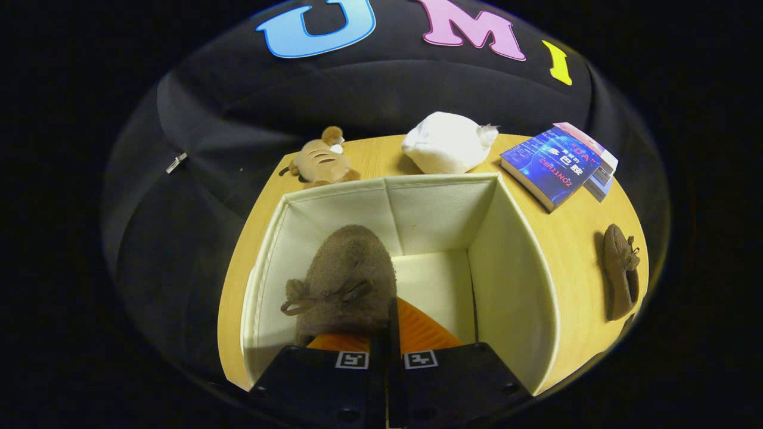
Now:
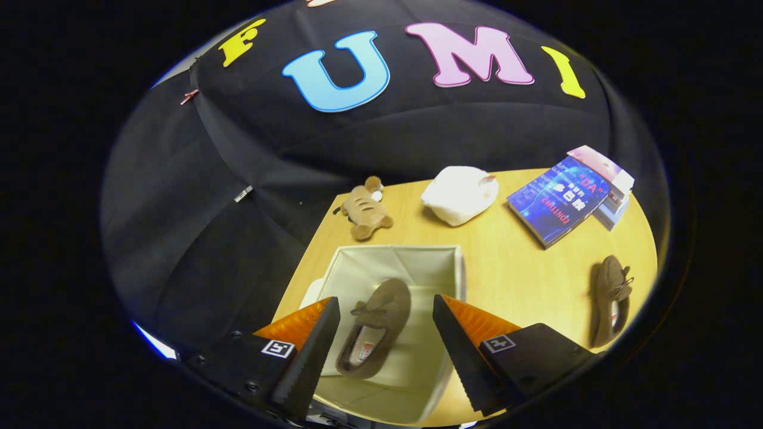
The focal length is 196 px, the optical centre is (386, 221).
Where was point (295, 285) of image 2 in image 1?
[236, 267]
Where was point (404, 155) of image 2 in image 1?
[372, 107]
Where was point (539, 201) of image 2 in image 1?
[537, 161]
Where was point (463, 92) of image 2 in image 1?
[452, 53]
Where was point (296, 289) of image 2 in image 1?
[238, 271]
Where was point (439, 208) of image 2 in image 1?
[429, 155]
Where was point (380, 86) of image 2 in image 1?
[362, 33]
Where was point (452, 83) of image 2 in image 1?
[443, 43]
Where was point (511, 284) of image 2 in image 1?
hidden
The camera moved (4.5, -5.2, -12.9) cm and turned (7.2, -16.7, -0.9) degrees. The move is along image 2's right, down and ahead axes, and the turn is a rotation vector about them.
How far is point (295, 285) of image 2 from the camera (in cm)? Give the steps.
In image 1: (236, 267)
Lens distortion: too large to triangulate
Depth ≈ 49.6 cm
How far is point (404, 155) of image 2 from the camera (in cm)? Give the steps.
In image 1: (372, 107)
Lens distortion: too large to triangulate
Depth ≈ 62.8 cm
